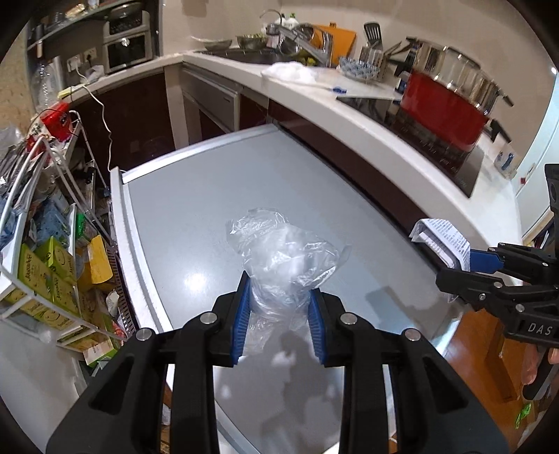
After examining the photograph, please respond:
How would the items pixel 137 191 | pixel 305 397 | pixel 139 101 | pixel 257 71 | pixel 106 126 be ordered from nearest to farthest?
pixel 305 397 → pixel 137 191 → pixel 257 71 → pixel 106 126 → pixel 139 101

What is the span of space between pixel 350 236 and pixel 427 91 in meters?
0.317

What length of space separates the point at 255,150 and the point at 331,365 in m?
0.398

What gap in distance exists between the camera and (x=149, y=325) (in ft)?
0.590

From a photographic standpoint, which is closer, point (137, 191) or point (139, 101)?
point (137, 191)

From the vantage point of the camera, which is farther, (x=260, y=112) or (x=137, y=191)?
(x=260, y=112)

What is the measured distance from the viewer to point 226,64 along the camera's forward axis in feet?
1.586

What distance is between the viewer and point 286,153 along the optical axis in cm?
40.6

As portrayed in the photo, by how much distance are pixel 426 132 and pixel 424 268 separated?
0.828ft

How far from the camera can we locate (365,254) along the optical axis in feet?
0.933

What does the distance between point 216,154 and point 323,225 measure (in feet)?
0.795

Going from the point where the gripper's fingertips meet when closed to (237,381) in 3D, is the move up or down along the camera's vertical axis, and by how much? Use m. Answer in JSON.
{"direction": "down", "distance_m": 0.121}

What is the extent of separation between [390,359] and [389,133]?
0.322 meters

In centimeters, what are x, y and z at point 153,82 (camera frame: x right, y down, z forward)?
(-66.4, -78.6, 81.0)

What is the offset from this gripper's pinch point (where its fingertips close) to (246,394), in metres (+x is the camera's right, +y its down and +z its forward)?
(-0.031, 0.133, 0.037)

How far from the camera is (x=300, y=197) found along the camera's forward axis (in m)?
0.337

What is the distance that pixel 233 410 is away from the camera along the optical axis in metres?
0.155

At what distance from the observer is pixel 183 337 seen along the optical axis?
6.4cm

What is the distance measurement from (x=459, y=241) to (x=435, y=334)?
18.7cm

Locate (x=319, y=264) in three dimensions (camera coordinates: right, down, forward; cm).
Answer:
(2.0, 1.7, 9.7)

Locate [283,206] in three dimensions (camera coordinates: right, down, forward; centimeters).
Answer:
(0.9, -3.3, 32.1)

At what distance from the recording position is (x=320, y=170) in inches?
15.13

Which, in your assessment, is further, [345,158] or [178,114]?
[178,114]

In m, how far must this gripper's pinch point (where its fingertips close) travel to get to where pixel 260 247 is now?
0.041

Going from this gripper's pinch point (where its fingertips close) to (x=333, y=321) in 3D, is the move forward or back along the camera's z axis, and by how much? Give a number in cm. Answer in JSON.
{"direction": "back", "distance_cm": 5.3}

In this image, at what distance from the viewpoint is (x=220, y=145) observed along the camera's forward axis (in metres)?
0.402

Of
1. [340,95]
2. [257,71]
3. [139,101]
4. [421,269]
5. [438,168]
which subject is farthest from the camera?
[139,101]
